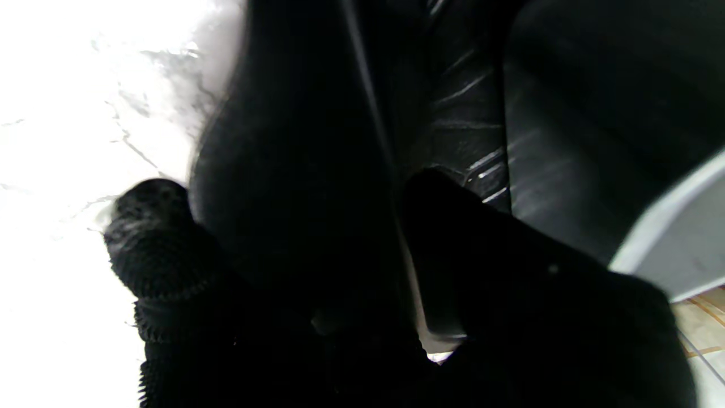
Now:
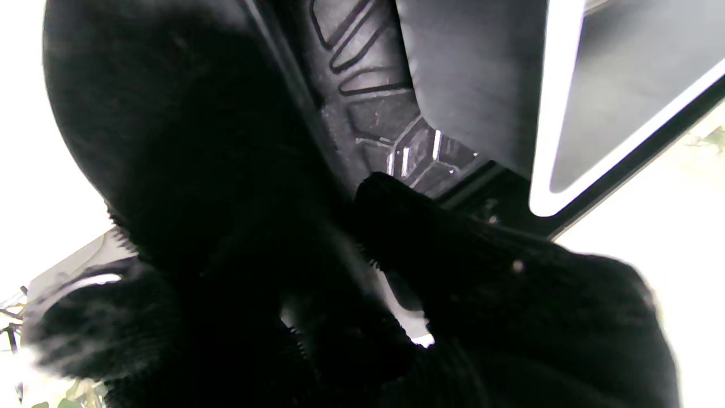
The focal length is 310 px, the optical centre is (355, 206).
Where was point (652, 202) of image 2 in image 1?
out of view
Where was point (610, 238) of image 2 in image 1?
out of view
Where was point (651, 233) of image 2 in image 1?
out of view
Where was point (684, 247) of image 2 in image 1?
out of view
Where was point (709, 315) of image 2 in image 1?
out of view
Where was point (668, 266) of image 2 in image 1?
out of view
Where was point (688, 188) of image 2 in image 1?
out of view
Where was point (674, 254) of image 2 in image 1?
out of view
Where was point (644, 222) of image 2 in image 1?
out of view
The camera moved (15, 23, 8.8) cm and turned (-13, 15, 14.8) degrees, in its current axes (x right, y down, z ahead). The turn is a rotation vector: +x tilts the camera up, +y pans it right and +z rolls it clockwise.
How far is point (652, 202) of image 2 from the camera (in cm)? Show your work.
In image 1: out of view, so can't triangulate
Depth by eye: about 57.8 cm
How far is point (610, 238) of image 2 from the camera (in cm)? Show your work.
In image 1: out of view, so can't triangulate
Depth by eye: about 54.4 cm
